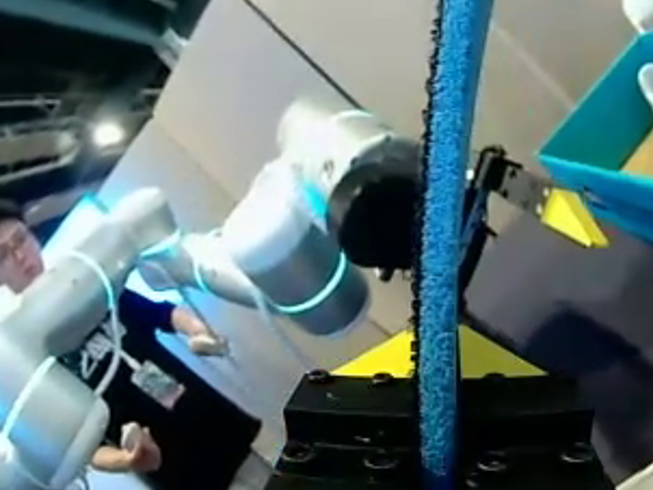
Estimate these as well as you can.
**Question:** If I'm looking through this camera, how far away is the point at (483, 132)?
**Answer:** It's roughly 1.63 meters from the lens.

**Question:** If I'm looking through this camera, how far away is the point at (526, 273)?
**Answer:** It's roughly 0.71 meters from the lens.

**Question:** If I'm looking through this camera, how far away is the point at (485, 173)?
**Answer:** It's roughly 0.27 meters from the lens.

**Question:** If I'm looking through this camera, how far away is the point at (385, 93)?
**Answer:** It's roughly 1.59 meters from the lens.

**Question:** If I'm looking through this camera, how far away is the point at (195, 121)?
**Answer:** It's roughly 1.90 meters from the lens.

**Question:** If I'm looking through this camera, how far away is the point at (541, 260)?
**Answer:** It's roughly 0.70 meters from the lens.

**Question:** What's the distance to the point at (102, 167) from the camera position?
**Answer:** Depth: 6.23 meters.

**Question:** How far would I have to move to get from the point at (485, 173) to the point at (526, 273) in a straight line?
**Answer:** 0.51 meters

